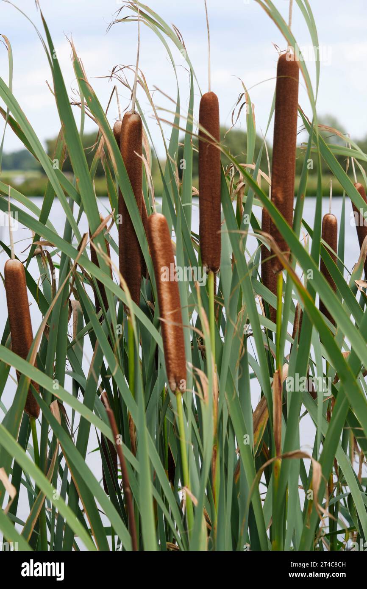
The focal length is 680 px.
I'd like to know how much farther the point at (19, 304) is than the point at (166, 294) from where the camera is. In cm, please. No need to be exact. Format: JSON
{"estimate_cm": 16}
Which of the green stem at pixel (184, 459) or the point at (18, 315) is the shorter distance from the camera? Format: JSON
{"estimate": "green stem at pixel (184, 459)"}
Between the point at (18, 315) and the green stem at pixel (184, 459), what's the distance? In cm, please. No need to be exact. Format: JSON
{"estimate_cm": 27}
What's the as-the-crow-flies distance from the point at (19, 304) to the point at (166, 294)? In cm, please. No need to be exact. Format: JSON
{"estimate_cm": 24}
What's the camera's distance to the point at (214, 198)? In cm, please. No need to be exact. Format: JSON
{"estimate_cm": 73}
